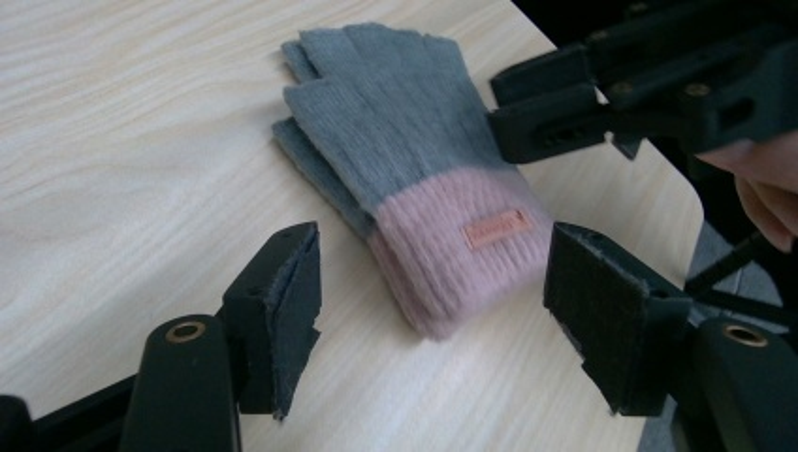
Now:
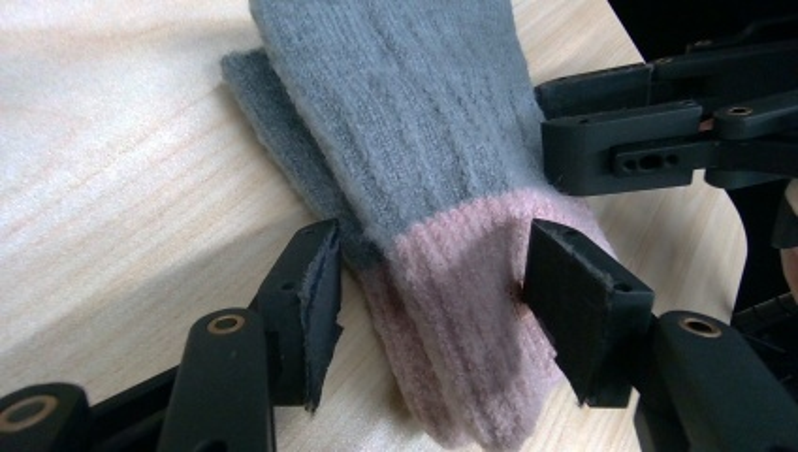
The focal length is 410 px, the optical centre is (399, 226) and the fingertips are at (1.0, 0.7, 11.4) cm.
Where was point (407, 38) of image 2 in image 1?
[379, 95]
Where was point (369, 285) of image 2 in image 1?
[373, 244]
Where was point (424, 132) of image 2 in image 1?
[391, 145]
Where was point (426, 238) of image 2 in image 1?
[395, 203]
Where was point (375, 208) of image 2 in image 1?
[365, 192]
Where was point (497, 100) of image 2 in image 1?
[447, 122]
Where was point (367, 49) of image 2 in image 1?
[353, 106]
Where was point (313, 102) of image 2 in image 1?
[323, 141]
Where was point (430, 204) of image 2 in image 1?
[399, 185]
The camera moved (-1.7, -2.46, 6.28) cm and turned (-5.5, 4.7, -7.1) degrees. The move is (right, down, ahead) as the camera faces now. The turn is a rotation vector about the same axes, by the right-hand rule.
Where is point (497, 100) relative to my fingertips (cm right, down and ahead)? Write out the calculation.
Same point in image 1: (447, 122)
Lens distortion: small
Corrected for the turn = (447, 122) rotated by (5.5, -4.7, 7.1) degrees = (429, 85)
Shift in x = 429 - 497 = -68 px
Pixels from centre = 429 - 399 = 30 px
Depth = (focal length * move right - pixels from centre * move ahead) / shift = (410 * (-1.7) - 30 * 6.28) / (-68) = (-697 - 188.4) / (-68) = -885.4 / (-68) = 13.0 cm
Right of the camera = (x - centre x) * depth / focal length = (497 - 399) * 13.0 / 410 = 3.1 cm
Down from the camera = (y - centre y) * depth / focal length = (100 - 226) * 13.0 / 410 = -4.0 cm
From the fingertips = (right, down, depth) - fingertips = (3.1, -4.0, 13.0) - (1.0, 0.7, 11.4) = (2.1, -4.7, 1.6) cm
Between the fingers? no
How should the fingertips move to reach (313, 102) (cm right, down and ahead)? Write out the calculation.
Same point in image 1: (323, 141)
Lens distortion: small, but there's too little parallax to triangulate reliably
Estimated depth: about 10.0 cm
Right of the camera = (x - centre x) * depth / focal length = (313 - 399) * 10.0 / 410 = -2.1 cm
Down from the camera = (y - centre y) * depth / focal length = (102 - 226) * 10.0 / 410 = -3.0 cm
From the fingertips = (right, down, depth) - fingertips = (-2.1, -3.0, 10.0) - (1.0, 0.7, 11.4) = (-3.1, -3.7, -1.4) cm
Between the fingers? no
